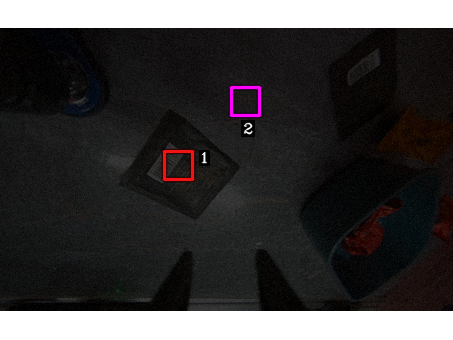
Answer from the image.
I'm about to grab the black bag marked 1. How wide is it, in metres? approximately 0.088 metres
